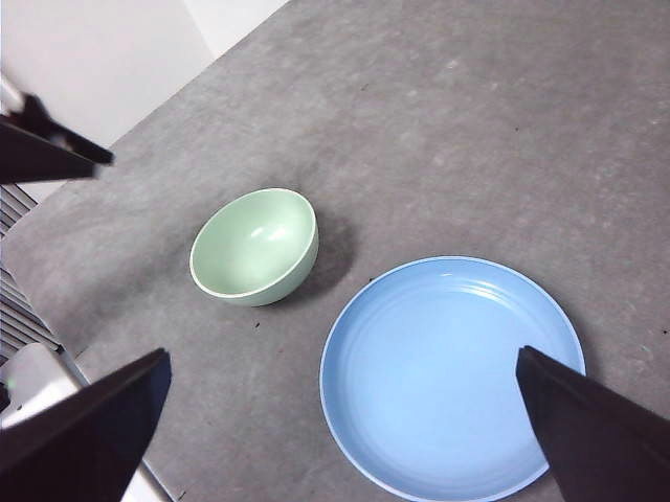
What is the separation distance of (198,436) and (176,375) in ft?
0.232

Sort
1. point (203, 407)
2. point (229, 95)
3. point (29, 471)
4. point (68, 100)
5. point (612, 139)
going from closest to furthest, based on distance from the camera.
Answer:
point (29, 471) < point (203, 407) < point (612, 139) < point (229, 95) < point (68, 100)

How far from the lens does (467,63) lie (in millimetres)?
614

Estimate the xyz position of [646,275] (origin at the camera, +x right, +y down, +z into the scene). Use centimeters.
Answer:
(24.3, 2.1, 38.1)

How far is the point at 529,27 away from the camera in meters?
0.618

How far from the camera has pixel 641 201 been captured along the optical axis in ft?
1.382

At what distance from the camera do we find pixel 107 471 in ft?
0.315

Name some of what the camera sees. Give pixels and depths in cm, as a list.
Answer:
- bowl (253,248): 52.4 cm
- plate (452,378): 37.6 cm

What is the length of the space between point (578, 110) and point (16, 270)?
73.1cm

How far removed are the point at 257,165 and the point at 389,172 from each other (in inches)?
7.40

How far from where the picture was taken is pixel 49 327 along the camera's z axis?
555 mm

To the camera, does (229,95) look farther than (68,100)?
No

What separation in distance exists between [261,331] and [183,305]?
0.108 metres

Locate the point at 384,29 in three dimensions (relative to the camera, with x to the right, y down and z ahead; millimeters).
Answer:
(63, -337, 724)

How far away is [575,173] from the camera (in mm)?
461

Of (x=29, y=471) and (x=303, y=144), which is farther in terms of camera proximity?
(x=303, y=144)

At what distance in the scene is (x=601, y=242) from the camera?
410 millimetres

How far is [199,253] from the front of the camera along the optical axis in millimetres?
488
